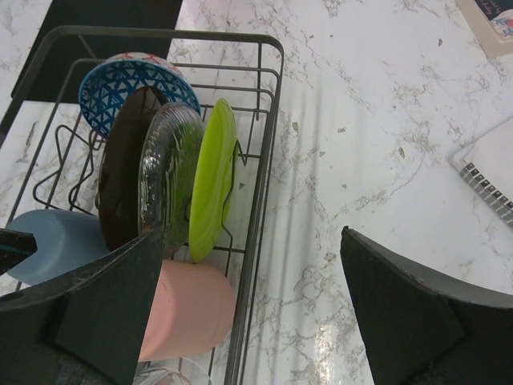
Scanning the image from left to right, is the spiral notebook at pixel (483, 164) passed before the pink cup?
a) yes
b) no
b
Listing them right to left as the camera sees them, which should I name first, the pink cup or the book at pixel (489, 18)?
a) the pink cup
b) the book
b
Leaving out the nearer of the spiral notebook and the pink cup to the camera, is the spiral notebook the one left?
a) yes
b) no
a
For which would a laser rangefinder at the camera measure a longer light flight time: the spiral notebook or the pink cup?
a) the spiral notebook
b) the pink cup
a
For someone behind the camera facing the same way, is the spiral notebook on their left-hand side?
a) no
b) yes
a
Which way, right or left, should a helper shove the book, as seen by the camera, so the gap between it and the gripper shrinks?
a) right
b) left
b
